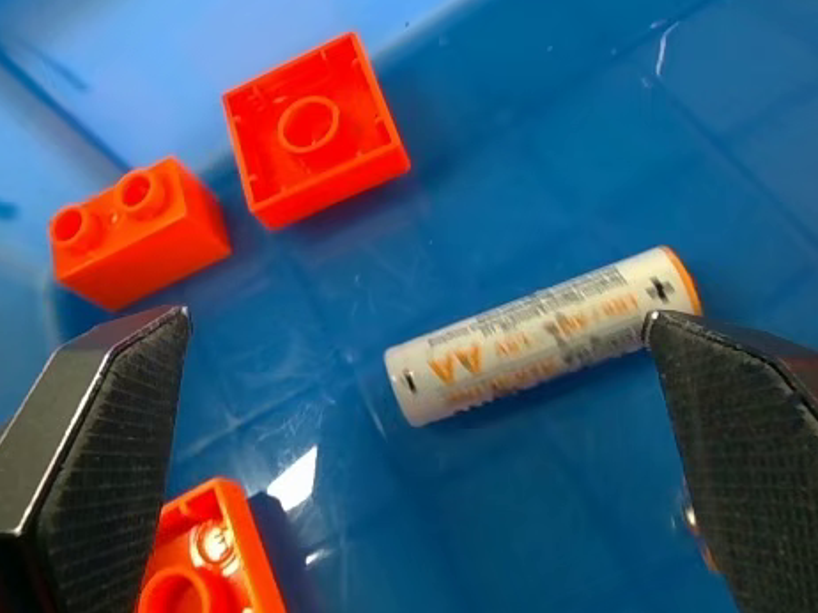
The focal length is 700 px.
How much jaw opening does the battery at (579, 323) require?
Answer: 14 millimeters
